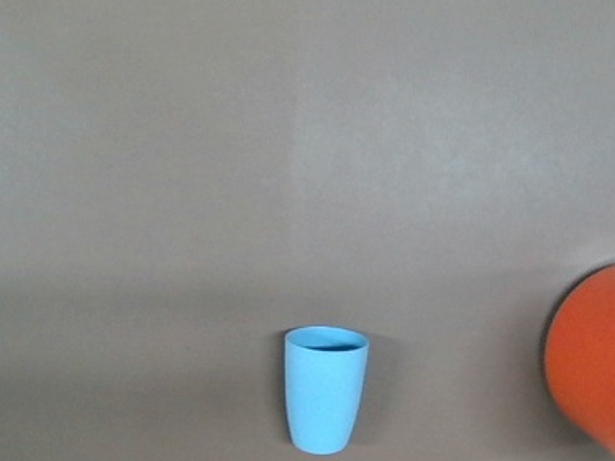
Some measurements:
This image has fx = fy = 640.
- What would you say the width of the cup near (x=325, y=356) is?
- 70 millimeters.
- What is the real-world size of the cup near (x=325, y=356) at its longest?
- 120 millimeters.
